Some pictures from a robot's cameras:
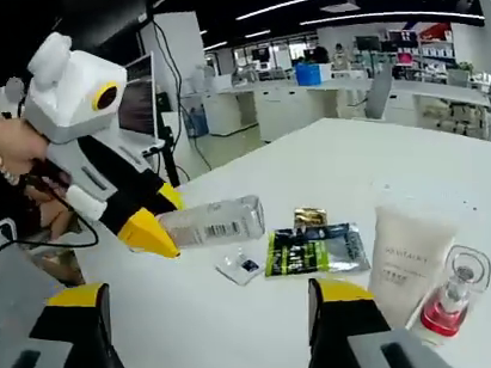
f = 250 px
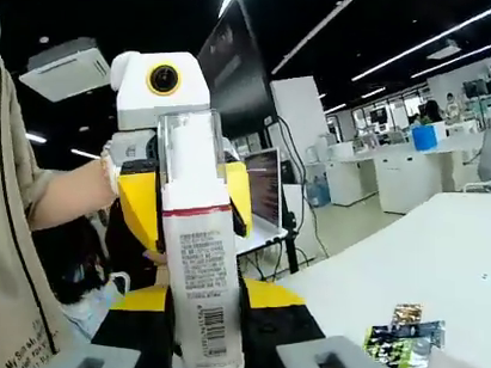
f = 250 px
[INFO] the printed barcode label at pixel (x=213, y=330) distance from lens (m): 0.093
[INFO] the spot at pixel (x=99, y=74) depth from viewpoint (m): 2.290
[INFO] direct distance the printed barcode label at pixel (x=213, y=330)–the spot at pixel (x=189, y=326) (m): 0.010
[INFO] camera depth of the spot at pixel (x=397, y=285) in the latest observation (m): 0.476
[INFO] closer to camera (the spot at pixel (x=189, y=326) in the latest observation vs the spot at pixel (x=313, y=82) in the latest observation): spot at pixel (x=189, y=326) in the latest observation
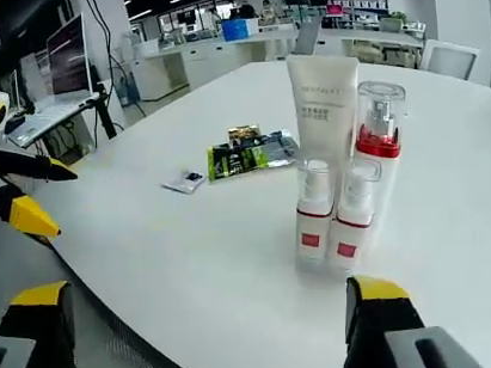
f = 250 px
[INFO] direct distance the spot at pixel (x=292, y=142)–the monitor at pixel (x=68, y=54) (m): 0.672
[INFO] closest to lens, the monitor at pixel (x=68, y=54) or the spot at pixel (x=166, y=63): monitor at pixel (x=68, y=54)
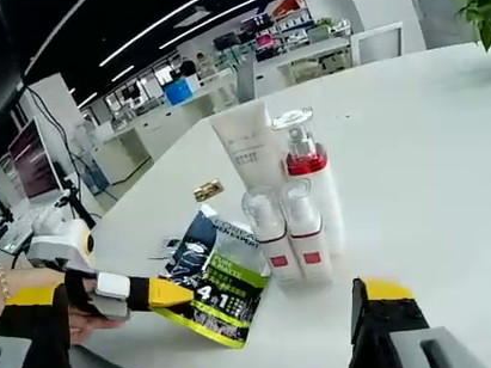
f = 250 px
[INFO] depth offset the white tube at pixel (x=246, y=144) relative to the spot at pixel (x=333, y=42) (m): -2.153
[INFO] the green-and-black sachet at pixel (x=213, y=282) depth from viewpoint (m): 0.251
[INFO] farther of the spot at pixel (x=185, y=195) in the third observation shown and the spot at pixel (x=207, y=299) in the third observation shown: spot at pixel (x=185, y=195) in the third observation shown
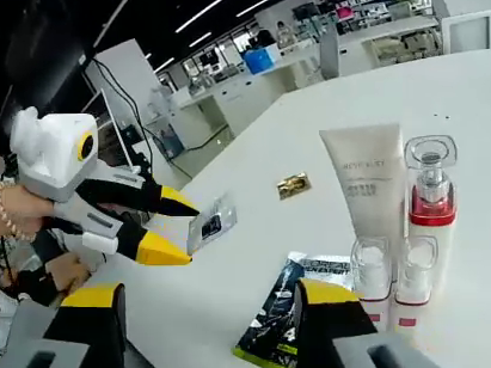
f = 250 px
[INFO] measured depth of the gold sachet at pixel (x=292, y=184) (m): 0.497
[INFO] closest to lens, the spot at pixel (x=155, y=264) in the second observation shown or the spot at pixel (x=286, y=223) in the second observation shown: spot at pixel (x=286, y=223) in the second observation shown
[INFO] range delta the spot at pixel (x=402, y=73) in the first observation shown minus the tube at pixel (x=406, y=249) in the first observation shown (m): 3.530
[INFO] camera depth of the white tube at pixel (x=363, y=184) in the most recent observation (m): 0.168
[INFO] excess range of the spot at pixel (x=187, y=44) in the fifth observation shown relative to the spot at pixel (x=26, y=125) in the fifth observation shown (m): 4.617
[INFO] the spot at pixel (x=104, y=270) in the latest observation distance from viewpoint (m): 0.517
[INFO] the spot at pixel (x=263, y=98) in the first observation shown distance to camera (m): 2.936
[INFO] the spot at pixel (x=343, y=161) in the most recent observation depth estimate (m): 0.169
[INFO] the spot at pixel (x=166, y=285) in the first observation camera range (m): 0.353
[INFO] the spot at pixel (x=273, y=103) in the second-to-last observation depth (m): 0.971
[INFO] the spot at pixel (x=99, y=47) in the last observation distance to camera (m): 3.533
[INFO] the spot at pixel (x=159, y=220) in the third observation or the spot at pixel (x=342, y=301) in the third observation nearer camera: spot at pixel (x=342, y=301) in the third observation
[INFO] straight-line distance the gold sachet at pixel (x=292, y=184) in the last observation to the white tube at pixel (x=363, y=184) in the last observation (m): 0.329
